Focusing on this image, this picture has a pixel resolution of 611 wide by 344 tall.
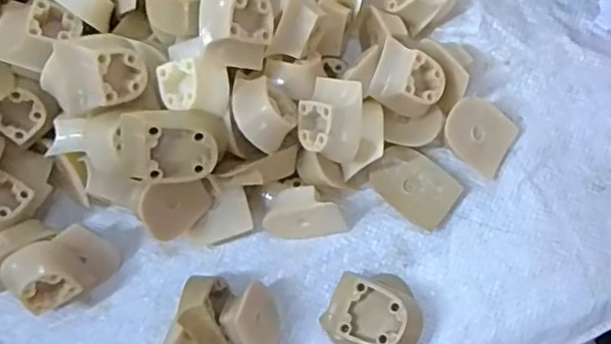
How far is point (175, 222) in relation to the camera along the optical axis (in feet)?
1.291

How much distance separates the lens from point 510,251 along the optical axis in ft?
1.291

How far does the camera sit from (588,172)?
1.317 feet

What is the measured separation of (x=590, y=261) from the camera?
38.1 centimetres

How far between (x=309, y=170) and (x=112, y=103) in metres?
0.120

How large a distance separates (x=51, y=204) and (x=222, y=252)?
0.127 meters

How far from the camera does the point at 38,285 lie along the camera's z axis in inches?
15.28

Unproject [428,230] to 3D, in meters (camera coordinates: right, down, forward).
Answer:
(0.081, 0.039, 0.404)

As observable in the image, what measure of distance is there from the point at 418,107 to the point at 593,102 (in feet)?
0.402

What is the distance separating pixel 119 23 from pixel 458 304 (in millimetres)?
282

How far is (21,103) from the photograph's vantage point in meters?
0.404

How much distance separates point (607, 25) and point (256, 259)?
0.287 meters

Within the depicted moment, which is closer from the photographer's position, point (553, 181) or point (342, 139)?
point (342, 139)

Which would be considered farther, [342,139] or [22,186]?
[22,186]

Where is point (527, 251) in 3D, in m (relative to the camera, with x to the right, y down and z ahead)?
(0.144, 0.052, 0.392)

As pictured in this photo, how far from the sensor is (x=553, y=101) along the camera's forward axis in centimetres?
41.9

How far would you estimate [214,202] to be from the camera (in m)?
0.415

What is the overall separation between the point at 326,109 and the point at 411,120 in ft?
0.254

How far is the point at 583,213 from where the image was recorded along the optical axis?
392 mm

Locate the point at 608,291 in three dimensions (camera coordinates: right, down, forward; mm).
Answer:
(193, 76, 380)
